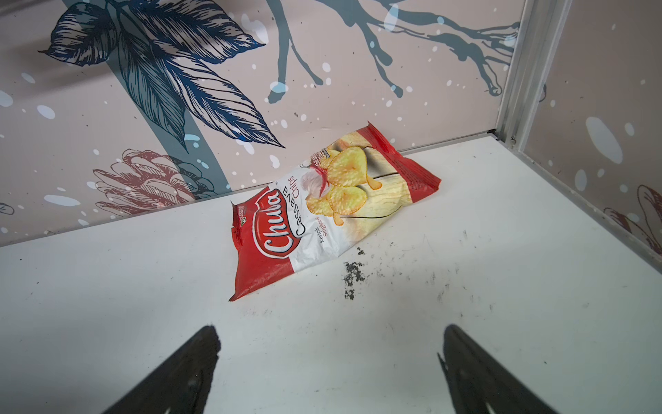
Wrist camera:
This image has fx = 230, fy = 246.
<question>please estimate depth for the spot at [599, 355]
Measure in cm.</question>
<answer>It's roughly 18.3 cm from the lens.</answer>
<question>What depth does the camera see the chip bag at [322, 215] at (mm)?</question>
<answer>297 mm.</answer>
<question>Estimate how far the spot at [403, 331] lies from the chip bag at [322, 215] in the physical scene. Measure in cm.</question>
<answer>It comes to 14.9 cm.</answer>
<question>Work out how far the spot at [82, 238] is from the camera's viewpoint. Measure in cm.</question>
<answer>Roughly 46.7 cm.</answer>
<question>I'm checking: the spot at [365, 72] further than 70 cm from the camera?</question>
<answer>no</answer>
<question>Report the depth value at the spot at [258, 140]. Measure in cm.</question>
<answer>About 45.6 cm from the camera.</answer>
